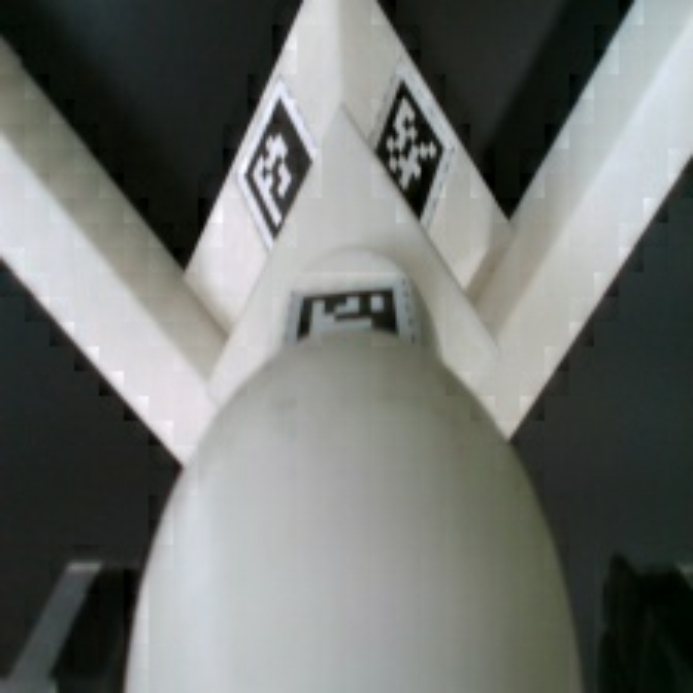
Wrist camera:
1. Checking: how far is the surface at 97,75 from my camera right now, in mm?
The distance from the camera to the surface at 97,75 is 168 mm.
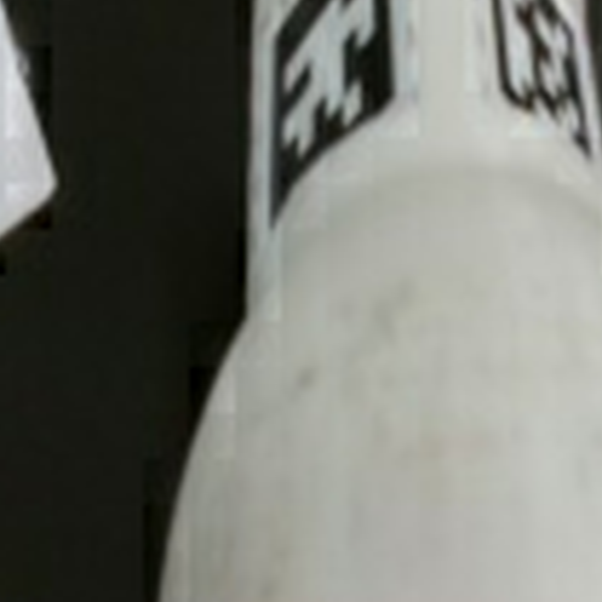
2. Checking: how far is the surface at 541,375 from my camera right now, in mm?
The distance from the camera to the surface at 541,375 is 69 mm.
